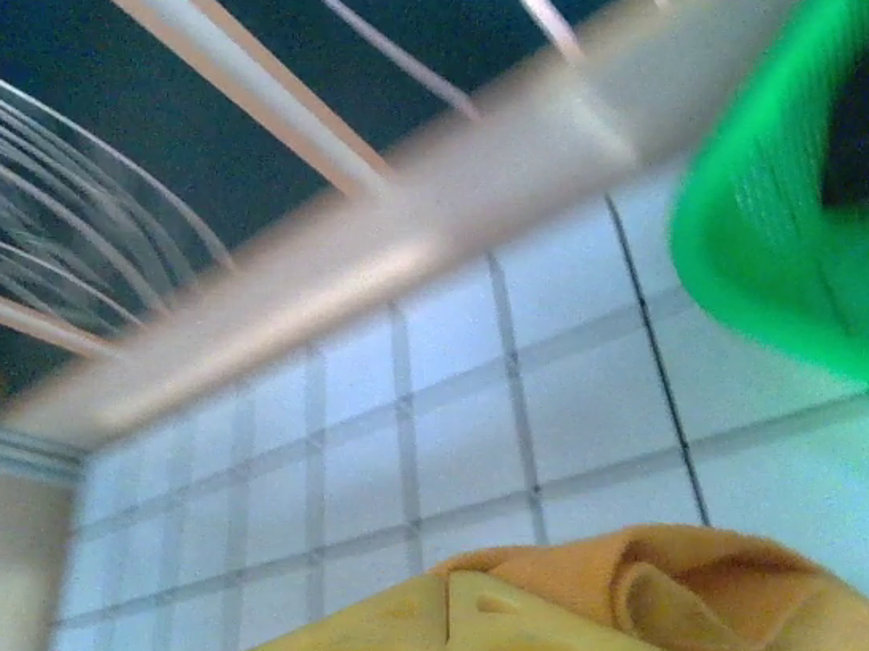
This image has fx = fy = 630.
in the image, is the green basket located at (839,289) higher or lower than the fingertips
higher
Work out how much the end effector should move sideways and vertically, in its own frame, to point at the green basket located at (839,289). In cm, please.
right by 22.0 and down by 3.8
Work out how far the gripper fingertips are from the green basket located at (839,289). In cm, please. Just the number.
34.4
